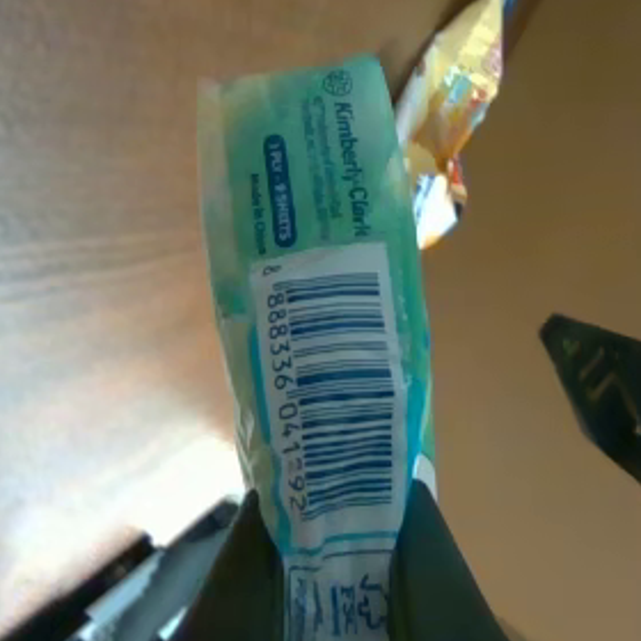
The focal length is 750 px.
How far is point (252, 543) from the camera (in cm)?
7.5
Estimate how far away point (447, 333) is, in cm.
87.1
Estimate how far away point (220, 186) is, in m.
0.08
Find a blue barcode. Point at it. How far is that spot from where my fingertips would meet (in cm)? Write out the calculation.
Where the fingertips would meet: at (337, 522), depth ≈ 9.5 cm
Blue barcode: at (346, 399), depth ≈ 7.6 cm
Forward = object depth − fingertip depth = 7.6 − 9.5 = -1.9 cm
Right of the fingertips ≈ 0.1 cm
Down from the fingertips ≈ -2.0 cm
Straight-line distance = √(forward² + right² + down²) = √((-1.9)² + 0.1² + (-2.0)²) = 2.8 cm
